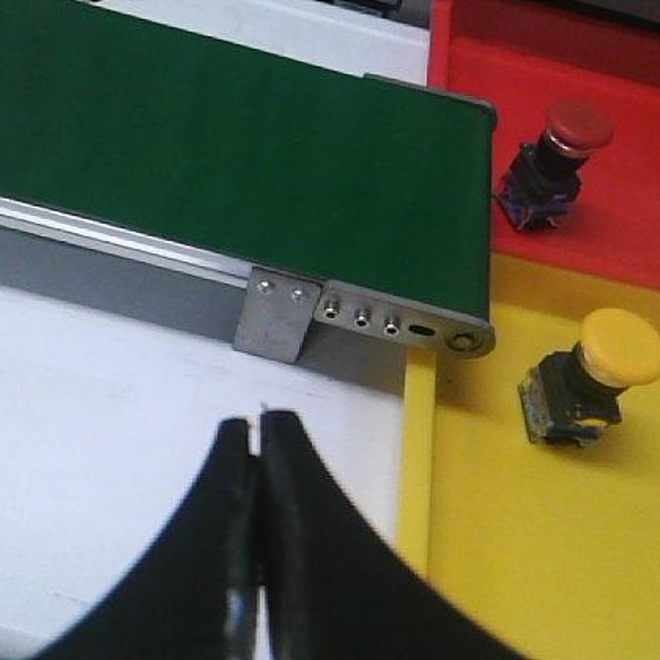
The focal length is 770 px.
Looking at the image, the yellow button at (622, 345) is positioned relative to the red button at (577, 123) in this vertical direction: down.
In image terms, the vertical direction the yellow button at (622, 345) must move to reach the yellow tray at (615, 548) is down.
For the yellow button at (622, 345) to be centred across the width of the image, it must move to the left.
